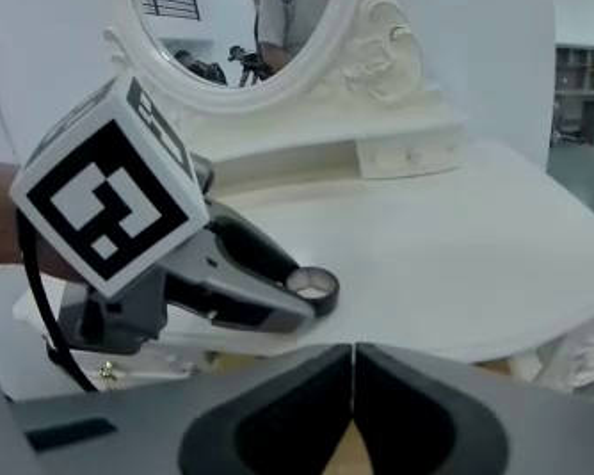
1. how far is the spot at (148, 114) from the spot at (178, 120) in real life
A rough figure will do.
approx 53 cm
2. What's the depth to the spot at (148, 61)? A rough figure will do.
About 48 cm.
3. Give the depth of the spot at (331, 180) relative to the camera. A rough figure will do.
The spot at (331, 180) sits about 47 cm away.
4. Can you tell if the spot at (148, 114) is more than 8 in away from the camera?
no
